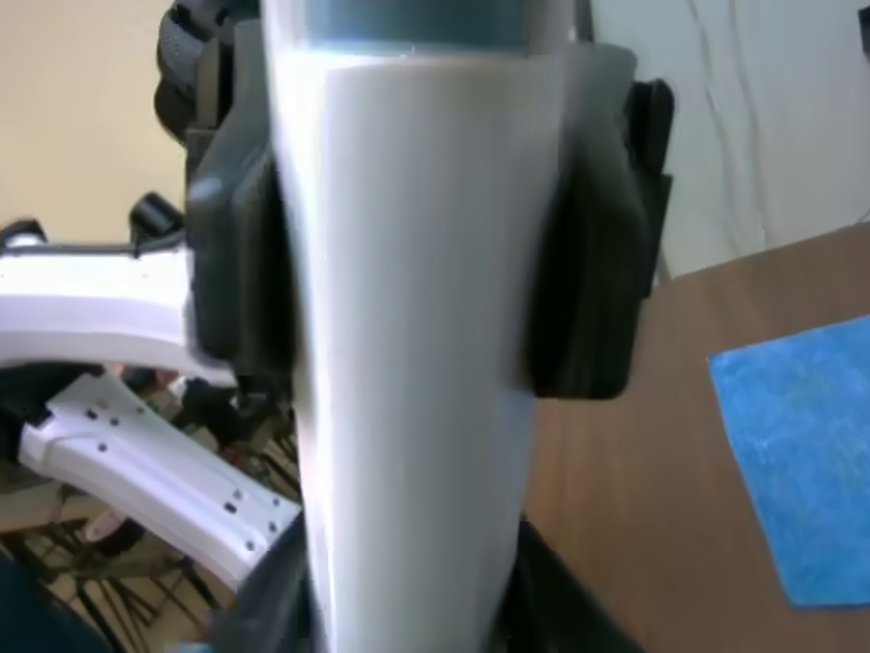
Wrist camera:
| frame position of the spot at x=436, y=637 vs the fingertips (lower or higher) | lower |
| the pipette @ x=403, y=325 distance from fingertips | 2 inches |
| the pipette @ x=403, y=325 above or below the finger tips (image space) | above |
